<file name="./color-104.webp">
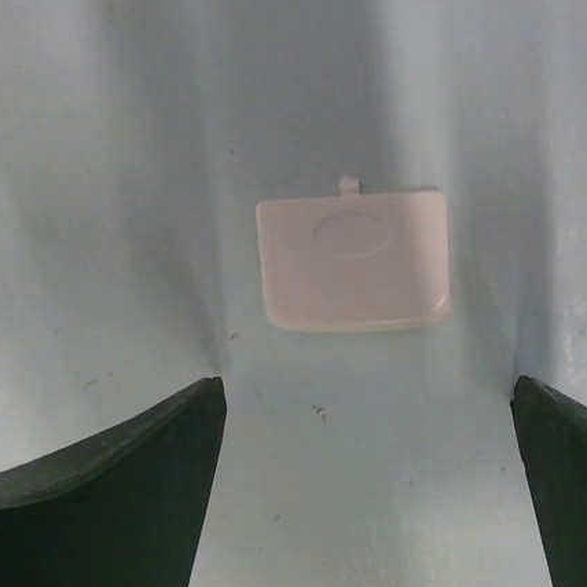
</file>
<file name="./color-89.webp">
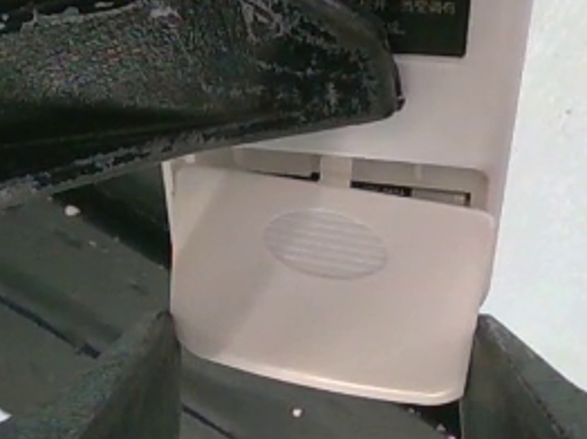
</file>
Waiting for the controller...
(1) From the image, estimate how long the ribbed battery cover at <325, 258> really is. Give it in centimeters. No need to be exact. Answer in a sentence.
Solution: The actual length of the ribbed battery cover at <325, 258> is close to 5 centimetres.
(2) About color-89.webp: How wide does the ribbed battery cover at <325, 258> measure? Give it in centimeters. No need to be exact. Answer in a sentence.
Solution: The span of the ribbed battery cover at <325, 258> from edge to edge is 3 centimetres.
